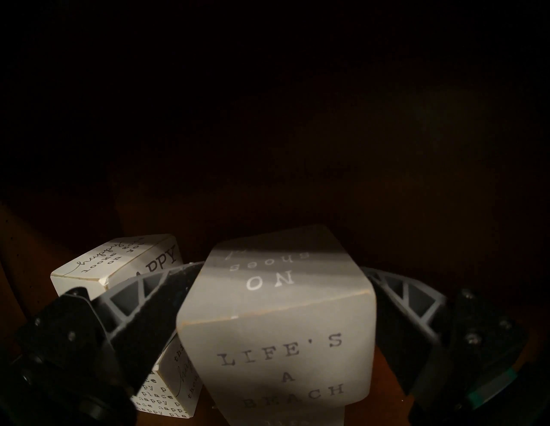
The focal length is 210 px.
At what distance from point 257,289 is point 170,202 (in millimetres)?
353

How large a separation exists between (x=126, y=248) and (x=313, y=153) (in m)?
0.222

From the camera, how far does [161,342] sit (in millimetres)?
74

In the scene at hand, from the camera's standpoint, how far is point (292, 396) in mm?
81

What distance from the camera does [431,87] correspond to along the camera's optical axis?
0.620 ft

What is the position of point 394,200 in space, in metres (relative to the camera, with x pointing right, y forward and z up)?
(0.145, 0.237, 0.011)

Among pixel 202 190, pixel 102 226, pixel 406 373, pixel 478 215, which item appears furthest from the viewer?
pixel 102 226

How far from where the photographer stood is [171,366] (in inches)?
5.62

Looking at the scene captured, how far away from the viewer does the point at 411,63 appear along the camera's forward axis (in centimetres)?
18.9

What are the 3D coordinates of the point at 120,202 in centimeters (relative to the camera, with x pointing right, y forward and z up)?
(-34.8, 44.5, 1.5)

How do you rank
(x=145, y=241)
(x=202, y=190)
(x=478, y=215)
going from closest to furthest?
(x=145, y=241)
(x=478, y=215)
(x=202, y=190)

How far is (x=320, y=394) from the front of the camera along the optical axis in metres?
0.081

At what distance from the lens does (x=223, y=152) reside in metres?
0.306

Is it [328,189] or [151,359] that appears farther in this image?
[328,189]

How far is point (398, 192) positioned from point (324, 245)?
17.8cm

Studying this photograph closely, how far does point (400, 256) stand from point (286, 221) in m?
0.157

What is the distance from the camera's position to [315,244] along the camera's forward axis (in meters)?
0.109

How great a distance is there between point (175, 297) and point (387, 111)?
0.257m

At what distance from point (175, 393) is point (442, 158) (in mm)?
338

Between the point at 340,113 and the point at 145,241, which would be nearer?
the point at 145,241

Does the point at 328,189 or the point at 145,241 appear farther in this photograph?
the point at 328,189

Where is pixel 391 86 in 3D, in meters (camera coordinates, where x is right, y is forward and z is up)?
(0.129, 0.205, 0.133)

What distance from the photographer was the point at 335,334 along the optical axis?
0.246ft
